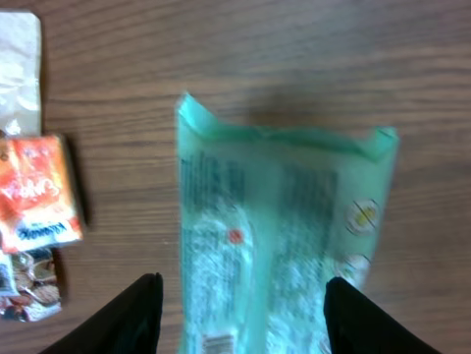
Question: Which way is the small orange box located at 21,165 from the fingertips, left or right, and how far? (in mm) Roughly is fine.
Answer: 150 mm left

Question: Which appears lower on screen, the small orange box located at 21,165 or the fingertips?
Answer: the fingertips

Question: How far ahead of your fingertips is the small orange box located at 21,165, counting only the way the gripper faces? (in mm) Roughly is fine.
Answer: 120 mm

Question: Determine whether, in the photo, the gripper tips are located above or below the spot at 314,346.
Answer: above

